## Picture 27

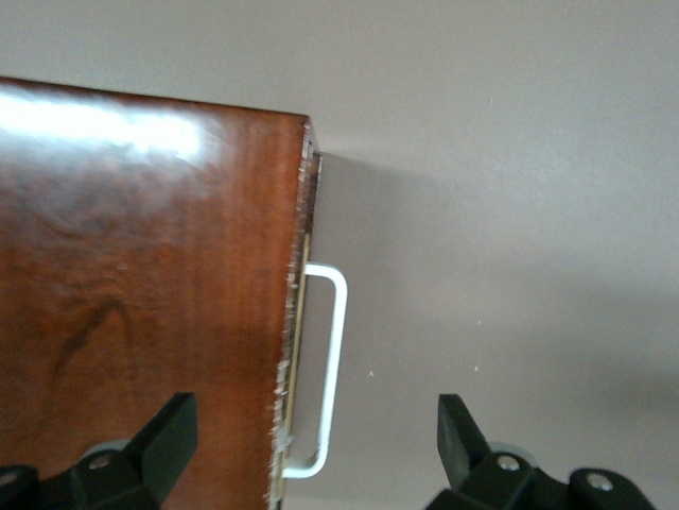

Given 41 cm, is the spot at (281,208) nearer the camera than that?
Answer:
yes
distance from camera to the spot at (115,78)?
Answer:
About 41.1 cm.
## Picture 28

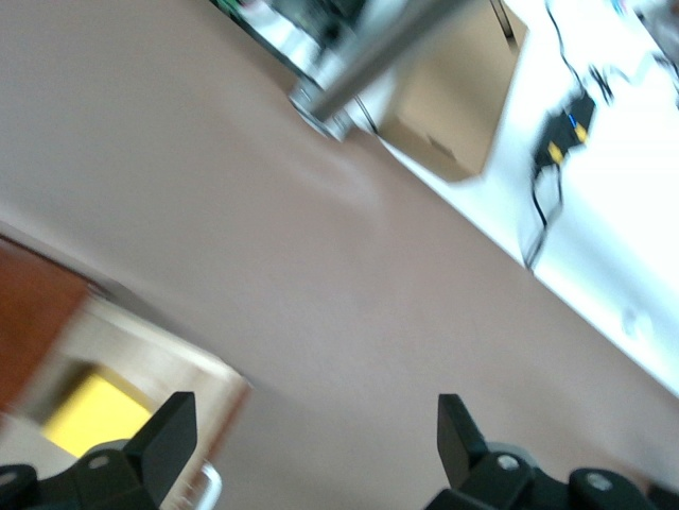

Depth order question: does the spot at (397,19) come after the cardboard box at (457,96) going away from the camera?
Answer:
no
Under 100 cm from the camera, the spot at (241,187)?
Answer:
yes
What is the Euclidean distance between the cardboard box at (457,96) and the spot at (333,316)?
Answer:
Straight line: 37.1 cm.
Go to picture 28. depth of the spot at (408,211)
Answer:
About 62.4 cm.
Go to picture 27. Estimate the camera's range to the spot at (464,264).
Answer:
The spot at (464,264) sits about 45.2 cm away.
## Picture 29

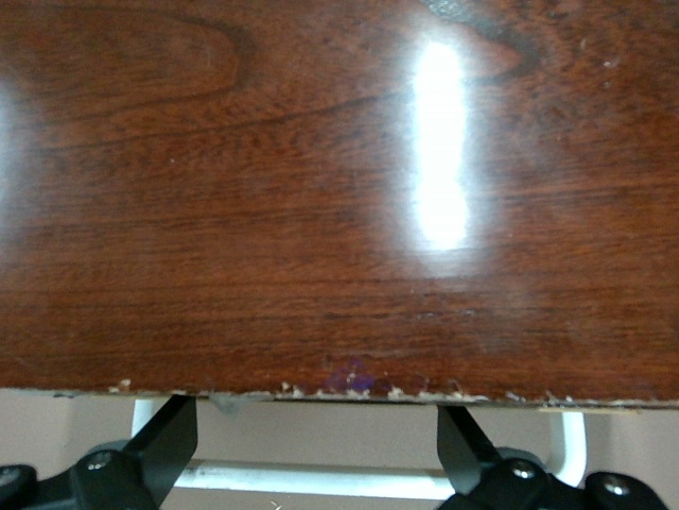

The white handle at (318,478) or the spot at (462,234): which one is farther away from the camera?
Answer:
The white handle at (318,478) is further.
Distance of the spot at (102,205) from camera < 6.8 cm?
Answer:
no
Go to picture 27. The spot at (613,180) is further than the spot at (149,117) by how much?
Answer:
Estimated 22.4 cm.
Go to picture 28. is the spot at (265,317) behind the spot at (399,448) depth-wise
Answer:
no
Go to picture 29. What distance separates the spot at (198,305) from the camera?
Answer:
11.0 cm, roughly.
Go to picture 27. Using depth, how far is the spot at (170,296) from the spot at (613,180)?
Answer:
That's roughly 45.6 cm.
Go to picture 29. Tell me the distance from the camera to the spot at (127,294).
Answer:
It's 11.3 cm away.
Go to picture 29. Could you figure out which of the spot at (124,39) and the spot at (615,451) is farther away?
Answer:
The spot at (615,451) is farther.
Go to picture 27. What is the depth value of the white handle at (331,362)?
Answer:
Roughly 46.4 cm from the viewpoint.
